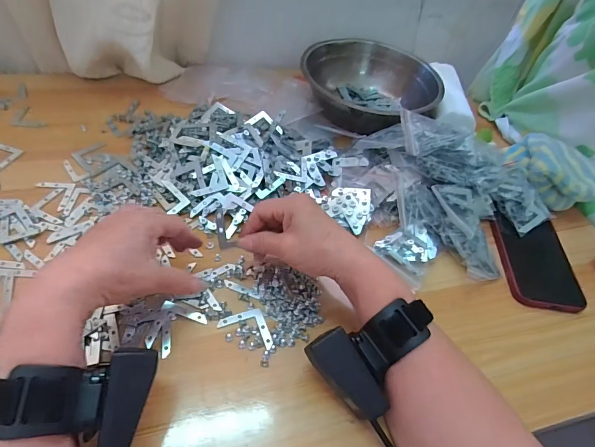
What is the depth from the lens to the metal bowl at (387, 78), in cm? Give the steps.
Opposite edges: (309, 85), (444, 85)
Physical span across the view: about 21.4 cm
Apparent span = 444 - 309 = 135 px
Focal length: about 370 px
Distance from the camera = focal length * physical span / apparent span = 370 * 21.4 / 135 = 58.7 cm
